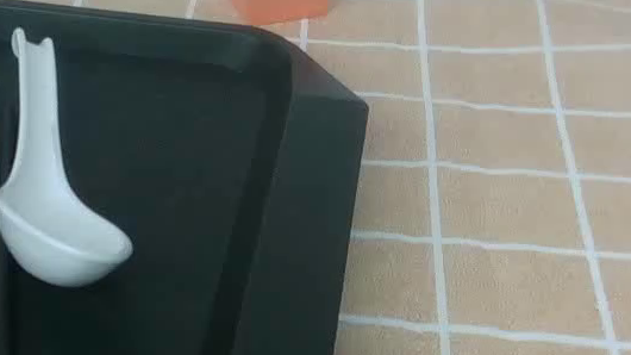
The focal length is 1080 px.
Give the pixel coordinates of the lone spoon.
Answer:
(44,207)

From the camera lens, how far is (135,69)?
14.87 inches

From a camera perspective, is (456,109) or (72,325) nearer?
(72,325)

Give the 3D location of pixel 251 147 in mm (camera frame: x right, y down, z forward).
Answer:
(-20, -10, 348)

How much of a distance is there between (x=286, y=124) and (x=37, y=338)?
0.330 ft

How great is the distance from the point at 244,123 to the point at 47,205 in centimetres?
8.1

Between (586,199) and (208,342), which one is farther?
(586,199)

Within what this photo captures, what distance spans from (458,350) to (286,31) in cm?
16.4

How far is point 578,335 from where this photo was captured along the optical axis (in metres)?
0.303

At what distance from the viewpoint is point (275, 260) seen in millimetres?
277

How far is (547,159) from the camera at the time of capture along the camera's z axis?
14.35 inches

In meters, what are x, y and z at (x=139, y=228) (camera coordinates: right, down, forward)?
(-0.051, 0.015, 0.314)

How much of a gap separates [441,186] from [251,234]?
2.90 inches

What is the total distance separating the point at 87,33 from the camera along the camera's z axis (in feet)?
1.257

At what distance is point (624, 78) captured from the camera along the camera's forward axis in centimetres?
40.5

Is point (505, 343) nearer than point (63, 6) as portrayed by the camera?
Yes

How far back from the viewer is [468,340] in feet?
0.976

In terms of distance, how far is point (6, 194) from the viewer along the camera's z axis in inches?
11.65
